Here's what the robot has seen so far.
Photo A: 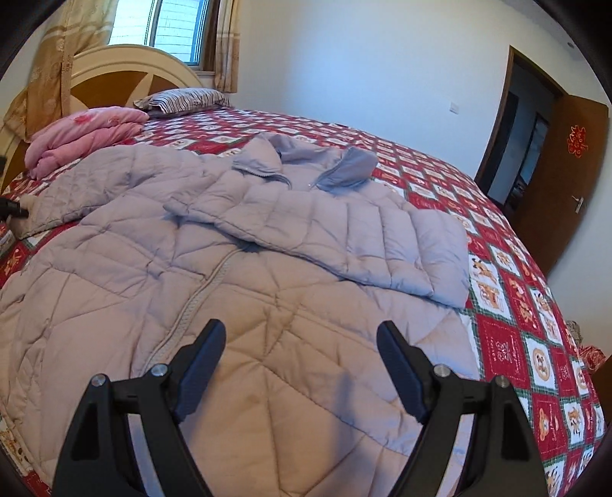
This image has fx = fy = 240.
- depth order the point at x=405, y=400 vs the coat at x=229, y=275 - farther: the coat at x=229, y=275
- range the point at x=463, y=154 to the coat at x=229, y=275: 227 cm
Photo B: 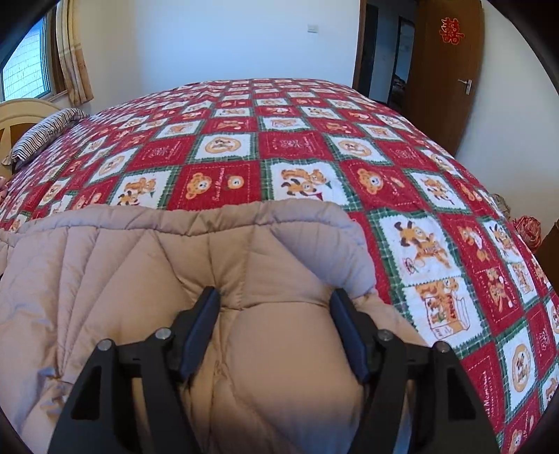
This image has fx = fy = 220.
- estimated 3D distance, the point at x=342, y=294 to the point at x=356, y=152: 22 cm
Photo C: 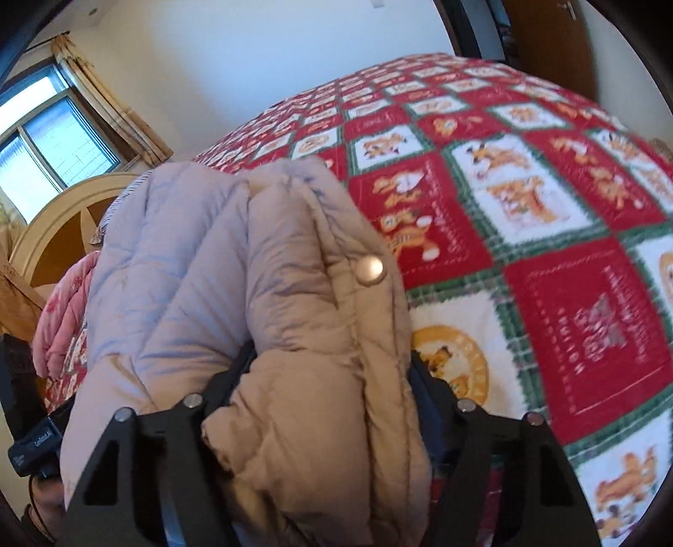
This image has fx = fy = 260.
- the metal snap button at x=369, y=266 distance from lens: 11 cm
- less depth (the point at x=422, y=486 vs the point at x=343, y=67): the point at x=422, y=486
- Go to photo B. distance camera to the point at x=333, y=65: 136 cm
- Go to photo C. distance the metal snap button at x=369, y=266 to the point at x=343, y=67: 198 cm
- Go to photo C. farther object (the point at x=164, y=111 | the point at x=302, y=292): the point at x=164, y=111
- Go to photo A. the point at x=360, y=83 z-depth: 149 cm
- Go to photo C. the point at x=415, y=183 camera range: 18 cm
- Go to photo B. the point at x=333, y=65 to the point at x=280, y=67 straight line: 47 cm
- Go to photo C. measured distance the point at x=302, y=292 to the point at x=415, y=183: 14 cm
